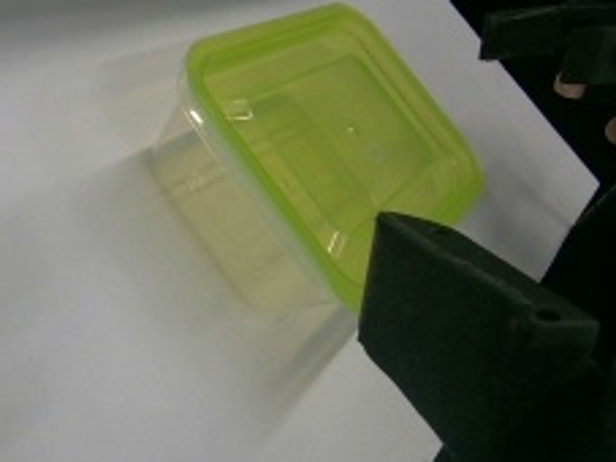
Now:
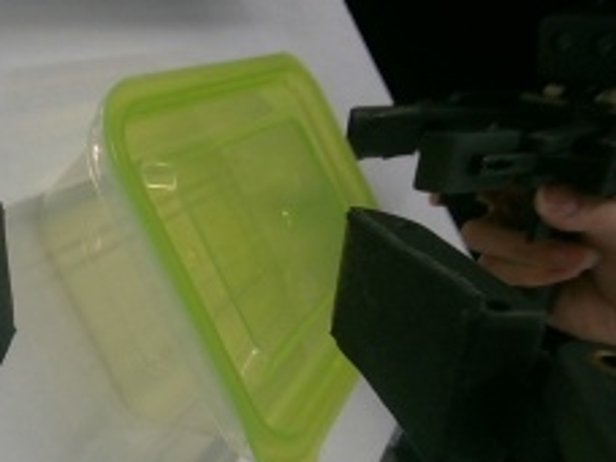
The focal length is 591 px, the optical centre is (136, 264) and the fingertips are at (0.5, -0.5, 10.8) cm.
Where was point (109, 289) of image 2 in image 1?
[215, 214]
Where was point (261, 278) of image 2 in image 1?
[349, 200]
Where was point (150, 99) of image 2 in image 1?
[222, 52]
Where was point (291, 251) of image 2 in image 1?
[373, 178]
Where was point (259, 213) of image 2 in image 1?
[339, 146]
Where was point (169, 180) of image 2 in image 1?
[246, 114]
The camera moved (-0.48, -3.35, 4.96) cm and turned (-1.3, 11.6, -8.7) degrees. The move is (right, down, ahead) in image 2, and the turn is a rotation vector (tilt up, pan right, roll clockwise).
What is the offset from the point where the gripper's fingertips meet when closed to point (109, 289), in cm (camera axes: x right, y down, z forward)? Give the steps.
Match in image 1: (215, 214)
Lens distortion: small
With the camera's turn undone = (215, 214) rotated by (1.3, -11.6, 8.7) degrees = (103, 204)
Parallax in y = 204 − 289 = -85 px
Pixels from centre = 204 − 264 = -60 px
Depth = (focal length × move down − pixels from centre × move ahead) ÷ parallax = (591 × (-3.35) − (-60) × 4.96) ÷ (-85) = (-1979.85 − (-297.6)) ÷ (-85) = -1682.25 ÷ (-85) = 19.8 cm
Right of the camera = (x − centre x) × depth ÷ focal length = (109 − 136) × 19.8 ÷ 591 = -0.9 cm
Down from the camera = (y − centre y) × depth ÷ focal length = (289 − 264) × 19.8 ÷ 591 = 0.8 cm
From the fingertips = (right, down, depth) − fingertips = (-0.9, 0.8, 19.8) − (0.5, -0.5, 10.8) = (-1.4, 1.3, 9.0) cm
Between the fingers? no
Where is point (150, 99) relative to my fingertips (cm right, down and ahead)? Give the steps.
Match in image 1: (222, 52)
Lens distortion: small
With the camera's turn undone = (222, 52) rotated by (1.3, -11.6, 8.7) degrees = (134, 46)
Parallax in y = 46 − 99 = -53 px
Pixels from centre = 46 − 264 = -218 px
Depth = (focal length × move down − pixels from centre × move ahead) ÷ parallax = (591 × (-3.35) − (-218) × 4.96) ÷ (-53) = (-1979.85 − (-1081.28)) ÷ (-53) = -898.57 ÷ (-53) = 17.0 cm
Right of the camera = (x − centre x) × depth ÷ focal length = (150 − 136) × 17.0 ÷ 591 = 0.4 cm
Down from the camera = (y − centre y) × depth ÷ focal length = (99 − 264) × 17.0 ÷ 591 = -4.7 cm
From the fingertips = (right, down, depth) − fingertips = (0.4, -4.7, 17.0) − (0.5, -0.5, 10.8) = (-0.1, -4.2, 6.2) cm
Between the fingers? no
